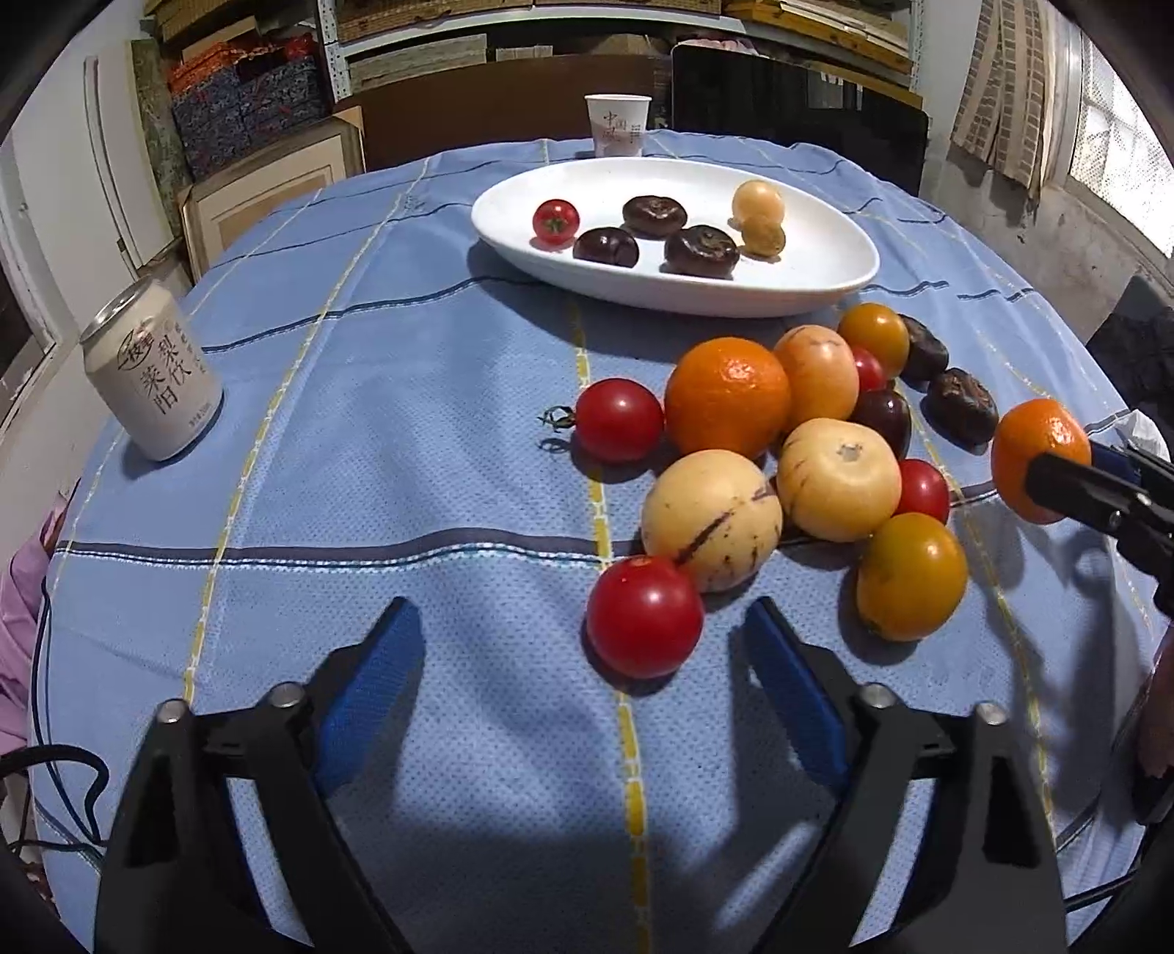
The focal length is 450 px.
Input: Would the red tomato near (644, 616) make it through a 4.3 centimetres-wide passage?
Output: Yes.
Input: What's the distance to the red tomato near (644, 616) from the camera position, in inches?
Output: 3.9 inches, roughly.
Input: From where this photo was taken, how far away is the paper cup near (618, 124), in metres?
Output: That's 0.368 metres.
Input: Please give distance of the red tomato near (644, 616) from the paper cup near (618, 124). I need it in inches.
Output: It's about 19.4 inches.
